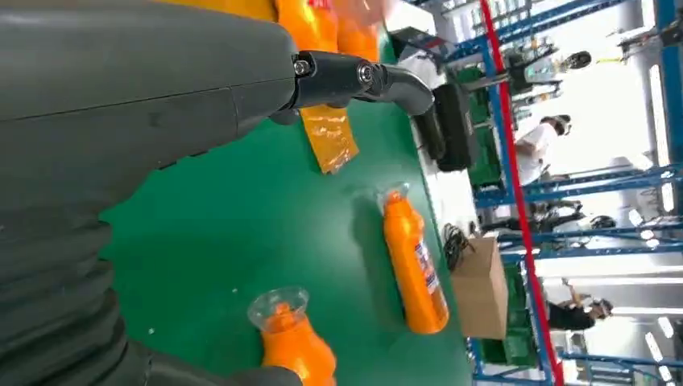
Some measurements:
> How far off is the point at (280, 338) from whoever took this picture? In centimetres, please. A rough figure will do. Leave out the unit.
32
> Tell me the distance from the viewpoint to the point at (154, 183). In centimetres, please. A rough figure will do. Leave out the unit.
29
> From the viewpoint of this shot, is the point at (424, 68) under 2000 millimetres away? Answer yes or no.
Yes
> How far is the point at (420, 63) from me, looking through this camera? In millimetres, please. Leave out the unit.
951
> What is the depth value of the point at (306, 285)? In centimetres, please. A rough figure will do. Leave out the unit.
44
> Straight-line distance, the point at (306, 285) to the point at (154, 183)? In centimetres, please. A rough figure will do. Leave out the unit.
22
